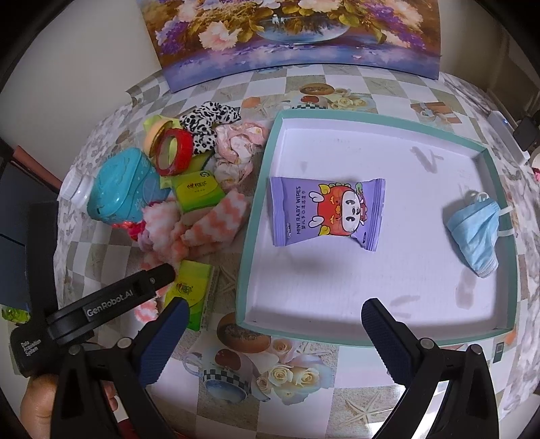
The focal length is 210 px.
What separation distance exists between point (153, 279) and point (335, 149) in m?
0.223

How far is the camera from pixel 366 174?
0.196 meters

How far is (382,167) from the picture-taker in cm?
19.5

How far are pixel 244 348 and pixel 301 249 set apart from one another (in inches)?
4.23

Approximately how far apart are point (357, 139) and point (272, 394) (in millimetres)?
287

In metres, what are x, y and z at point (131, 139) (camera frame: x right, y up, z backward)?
(-0.308, 0.212, -0.333)

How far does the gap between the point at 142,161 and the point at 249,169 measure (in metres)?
0.121

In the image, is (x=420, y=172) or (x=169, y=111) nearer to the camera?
(x=420, y=172)

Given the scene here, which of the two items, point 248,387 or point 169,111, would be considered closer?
point 248,387

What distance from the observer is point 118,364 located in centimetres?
4.8

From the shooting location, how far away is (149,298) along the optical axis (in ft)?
0.418

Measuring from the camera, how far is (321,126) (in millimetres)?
221

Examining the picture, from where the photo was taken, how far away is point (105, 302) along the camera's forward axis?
9.3 centimetres

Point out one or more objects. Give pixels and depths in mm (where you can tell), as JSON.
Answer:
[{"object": "tray", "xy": [260, 189], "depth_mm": 187}, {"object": "crumpled pale pink cloth", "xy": [236, 149], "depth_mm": 208}, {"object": "folded blue face mask", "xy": [476, 233]}, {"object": "spotted black-and-white scrunchie", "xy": [209, 118], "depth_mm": 188}]

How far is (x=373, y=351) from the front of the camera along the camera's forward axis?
0.487 feet

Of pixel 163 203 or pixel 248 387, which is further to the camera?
pixel 163 203

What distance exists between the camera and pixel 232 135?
206 millimetres

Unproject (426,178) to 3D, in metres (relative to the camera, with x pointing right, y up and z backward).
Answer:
(0.173, 0.068, -0.181)
